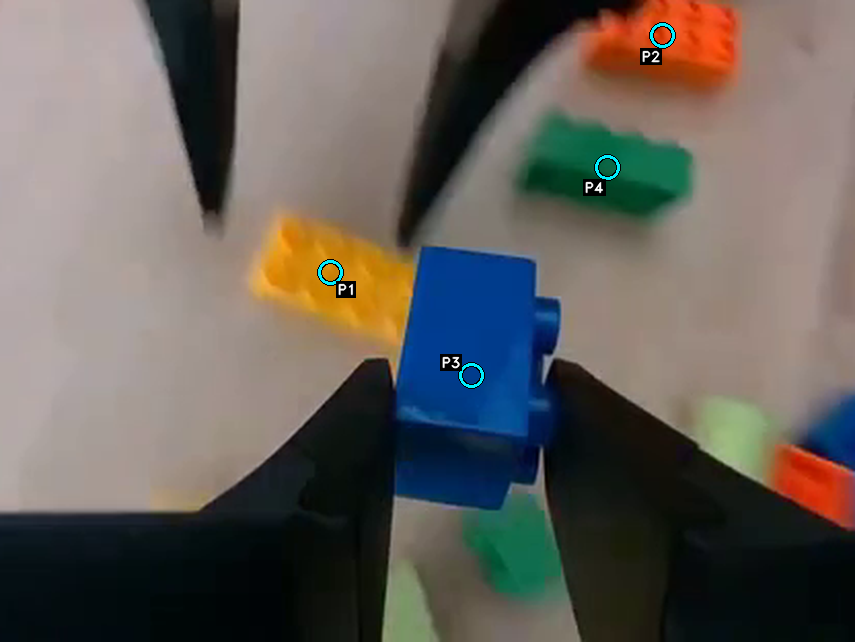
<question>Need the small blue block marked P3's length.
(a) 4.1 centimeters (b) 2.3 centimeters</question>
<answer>a</answer>
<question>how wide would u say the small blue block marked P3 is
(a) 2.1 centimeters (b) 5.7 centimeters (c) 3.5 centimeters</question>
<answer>a</answer>
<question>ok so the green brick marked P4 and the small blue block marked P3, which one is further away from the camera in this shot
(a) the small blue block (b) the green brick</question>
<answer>b</answer>
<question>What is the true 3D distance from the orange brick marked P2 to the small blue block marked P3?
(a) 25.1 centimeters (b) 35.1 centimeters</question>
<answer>a</answer>
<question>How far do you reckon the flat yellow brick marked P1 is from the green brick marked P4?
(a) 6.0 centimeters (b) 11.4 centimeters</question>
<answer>b</answer>
